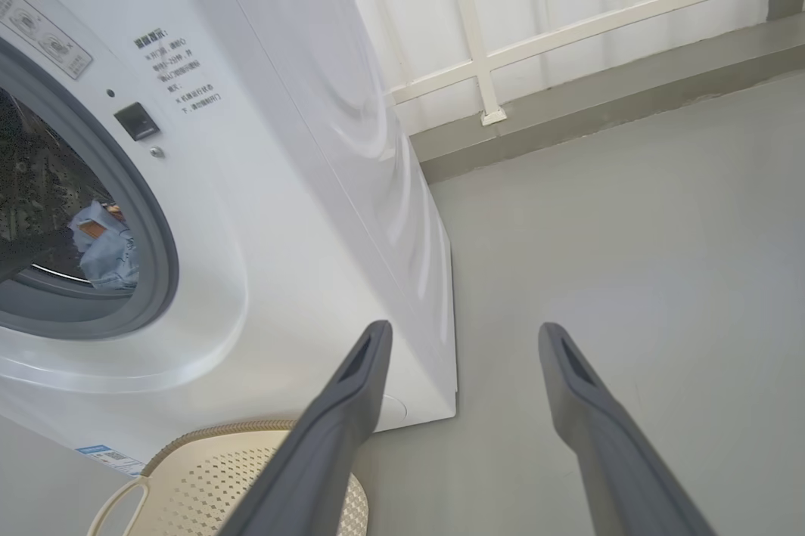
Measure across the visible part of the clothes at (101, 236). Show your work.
True size ≈ 9.2 cm
Edge pixels: (92, 200), (116, 288)
Size in the image = √((116 − 92)² + (288 − 200)²) = 91 px
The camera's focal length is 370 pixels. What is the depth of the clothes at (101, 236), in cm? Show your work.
Depth = focal length × true size ÷ size in the image = 370 × 9.2 ÷ 91 = 37.4 cm
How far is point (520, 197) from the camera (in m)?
0.799
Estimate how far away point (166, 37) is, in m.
0.198
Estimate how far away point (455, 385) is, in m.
0.483
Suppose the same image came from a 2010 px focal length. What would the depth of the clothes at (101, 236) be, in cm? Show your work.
Depth = focal length × true size ÷ size in the image = 2010 × 9.2 ÷ 91 = 203.2 cm
